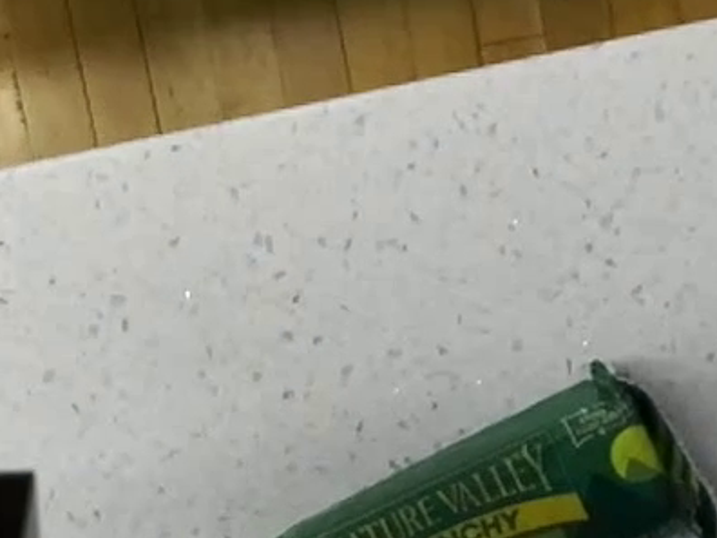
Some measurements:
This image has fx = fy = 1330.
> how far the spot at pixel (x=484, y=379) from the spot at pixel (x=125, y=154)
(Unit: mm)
111
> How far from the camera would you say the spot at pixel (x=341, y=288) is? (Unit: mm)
351
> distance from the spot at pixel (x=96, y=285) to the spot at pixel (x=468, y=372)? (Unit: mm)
100
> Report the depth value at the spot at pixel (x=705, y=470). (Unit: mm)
368
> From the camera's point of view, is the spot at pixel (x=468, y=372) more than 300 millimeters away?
yes
